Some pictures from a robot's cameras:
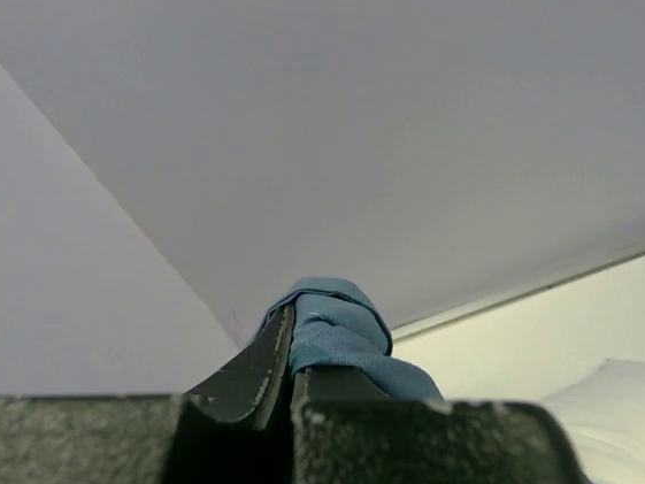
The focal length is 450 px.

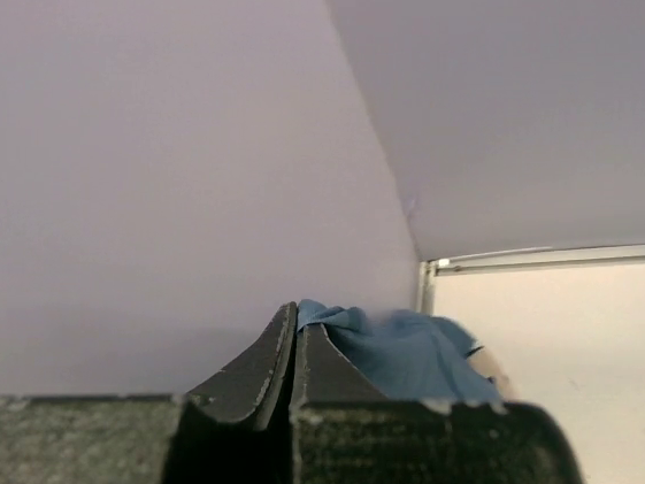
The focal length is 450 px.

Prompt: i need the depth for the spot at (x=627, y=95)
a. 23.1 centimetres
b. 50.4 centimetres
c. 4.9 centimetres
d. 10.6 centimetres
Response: b. 50.4 centimetres

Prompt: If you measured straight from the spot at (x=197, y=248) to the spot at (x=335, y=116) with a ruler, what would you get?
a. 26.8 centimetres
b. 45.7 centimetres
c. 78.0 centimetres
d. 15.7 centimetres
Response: a. 26.8 centimetres

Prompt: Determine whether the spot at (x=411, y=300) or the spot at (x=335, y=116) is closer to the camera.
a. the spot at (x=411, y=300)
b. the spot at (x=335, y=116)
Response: b. the spot at (x=335, y=116)

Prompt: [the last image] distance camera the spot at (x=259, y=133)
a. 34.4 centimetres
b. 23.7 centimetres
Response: a. 34.4 centimetres

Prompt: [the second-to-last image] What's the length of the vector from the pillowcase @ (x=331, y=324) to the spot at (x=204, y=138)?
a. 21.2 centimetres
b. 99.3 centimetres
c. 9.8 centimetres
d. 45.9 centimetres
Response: d. 45.9 centimetres

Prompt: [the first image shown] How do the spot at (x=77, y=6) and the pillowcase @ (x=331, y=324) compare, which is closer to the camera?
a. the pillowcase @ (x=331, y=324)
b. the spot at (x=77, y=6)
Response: a. the pillowcase @ (x=331, y=324)

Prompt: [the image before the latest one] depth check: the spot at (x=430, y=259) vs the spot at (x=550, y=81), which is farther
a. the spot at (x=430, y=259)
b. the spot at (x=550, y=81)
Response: a. the spot at (x=430, y=259)

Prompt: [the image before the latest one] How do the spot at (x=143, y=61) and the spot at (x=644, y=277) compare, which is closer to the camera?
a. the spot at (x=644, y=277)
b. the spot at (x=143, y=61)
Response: b. the spot at (x=143, y=61)

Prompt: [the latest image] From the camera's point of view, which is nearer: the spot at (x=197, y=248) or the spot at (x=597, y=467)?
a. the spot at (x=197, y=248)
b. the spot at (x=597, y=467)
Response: a. the spot at (x=197, y=248)

